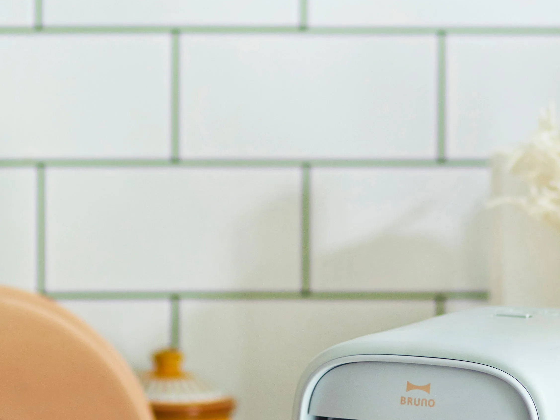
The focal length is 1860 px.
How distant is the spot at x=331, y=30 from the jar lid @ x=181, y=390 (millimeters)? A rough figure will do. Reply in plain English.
Roughly 240 mm in a straight line.
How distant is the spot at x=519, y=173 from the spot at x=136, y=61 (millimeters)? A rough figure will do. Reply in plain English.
Roughly 252 mm in a straight line.
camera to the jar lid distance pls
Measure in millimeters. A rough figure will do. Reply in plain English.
Around 1109 mm.
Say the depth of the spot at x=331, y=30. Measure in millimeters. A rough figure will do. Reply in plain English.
I'd estimate 1141 mm.
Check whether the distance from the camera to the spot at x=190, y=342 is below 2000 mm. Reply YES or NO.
YES
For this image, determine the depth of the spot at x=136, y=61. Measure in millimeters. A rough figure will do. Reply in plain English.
The spot at x=136, y=61 sits about 1142 mm away.
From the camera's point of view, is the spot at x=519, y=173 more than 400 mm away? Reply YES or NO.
YES
